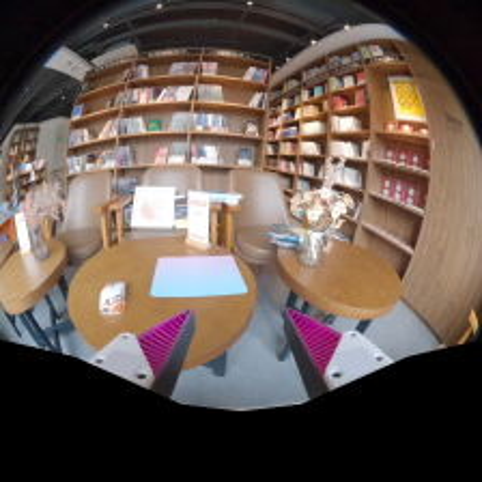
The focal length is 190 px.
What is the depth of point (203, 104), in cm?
164.9
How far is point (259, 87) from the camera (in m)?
1.701
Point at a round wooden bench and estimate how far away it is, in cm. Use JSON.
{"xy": [97, 323], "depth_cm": 30.0}
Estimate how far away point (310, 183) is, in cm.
303.0
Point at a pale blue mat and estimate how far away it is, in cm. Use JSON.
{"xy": [199, 276], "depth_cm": 54.1}
